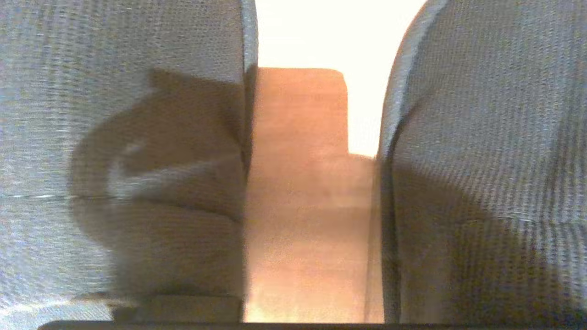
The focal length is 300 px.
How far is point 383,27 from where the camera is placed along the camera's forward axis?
0.345ft

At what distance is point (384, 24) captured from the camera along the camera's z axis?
0.345ft

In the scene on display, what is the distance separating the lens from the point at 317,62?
10.6cm

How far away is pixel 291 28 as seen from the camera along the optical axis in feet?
0.338

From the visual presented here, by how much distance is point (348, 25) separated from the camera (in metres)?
0.104

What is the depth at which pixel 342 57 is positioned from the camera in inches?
4.16

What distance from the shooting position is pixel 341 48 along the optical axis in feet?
0.344
